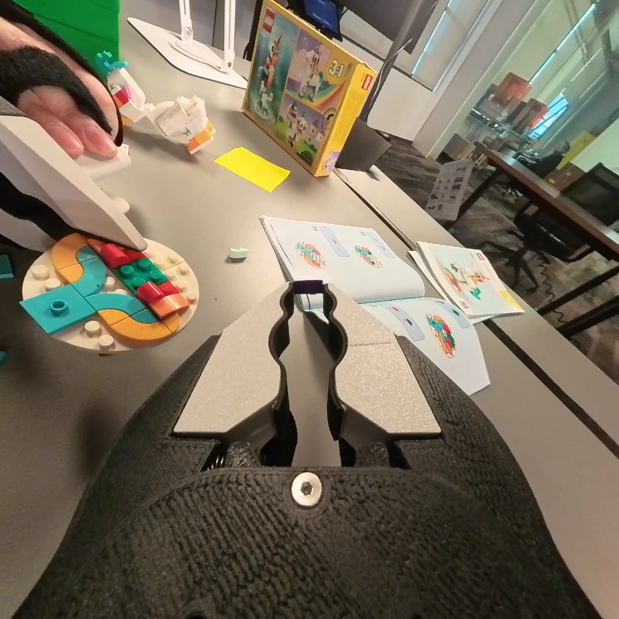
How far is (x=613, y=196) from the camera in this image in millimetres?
2049

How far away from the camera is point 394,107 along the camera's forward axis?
12.691ft

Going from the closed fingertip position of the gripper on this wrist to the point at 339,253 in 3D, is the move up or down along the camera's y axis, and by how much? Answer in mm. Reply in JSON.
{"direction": "up", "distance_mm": 50}

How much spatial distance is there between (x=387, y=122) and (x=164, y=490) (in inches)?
200.13

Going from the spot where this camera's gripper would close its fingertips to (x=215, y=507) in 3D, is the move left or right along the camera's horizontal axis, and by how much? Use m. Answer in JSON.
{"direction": "left", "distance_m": 0.017}

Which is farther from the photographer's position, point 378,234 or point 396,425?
point 378,234

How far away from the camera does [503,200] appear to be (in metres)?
4.93

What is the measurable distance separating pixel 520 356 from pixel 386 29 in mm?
2162

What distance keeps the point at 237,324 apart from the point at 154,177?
237mm

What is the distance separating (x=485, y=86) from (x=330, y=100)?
5438 millimetres

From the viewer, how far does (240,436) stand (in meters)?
0.07

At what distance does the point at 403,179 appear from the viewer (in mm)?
3136

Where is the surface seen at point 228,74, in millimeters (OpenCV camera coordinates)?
(-171, -493, 546)

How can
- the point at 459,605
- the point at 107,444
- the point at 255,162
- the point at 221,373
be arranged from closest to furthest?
the point at 459,605
the point at 221,373
the point at 107,444
the point at 255,162

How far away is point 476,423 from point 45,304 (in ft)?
0.48

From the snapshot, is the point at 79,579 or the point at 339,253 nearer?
the point at 79,579

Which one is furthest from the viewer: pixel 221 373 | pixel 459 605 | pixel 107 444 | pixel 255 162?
pixel 255 162

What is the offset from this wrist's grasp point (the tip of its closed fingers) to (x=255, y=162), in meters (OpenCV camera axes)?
(-0.074, -0.190, 0.206)

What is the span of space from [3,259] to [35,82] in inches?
3.82

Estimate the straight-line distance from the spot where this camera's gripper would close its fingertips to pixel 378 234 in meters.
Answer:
0.26

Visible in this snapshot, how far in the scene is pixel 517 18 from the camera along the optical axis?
11.125 feet

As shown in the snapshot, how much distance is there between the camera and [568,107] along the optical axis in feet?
13.50

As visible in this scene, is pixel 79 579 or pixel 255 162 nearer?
pixel 79 579

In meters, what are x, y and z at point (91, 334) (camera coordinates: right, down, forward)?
(-0.085, 0.010, 0.101)

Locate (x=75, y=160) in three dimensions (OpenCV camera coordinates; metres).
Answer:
(-0.113, -0.072, 0.125)

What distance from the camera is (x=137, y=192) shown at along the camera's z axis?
0.758ft

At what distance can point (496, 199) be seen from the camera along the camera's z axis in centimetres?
470.5
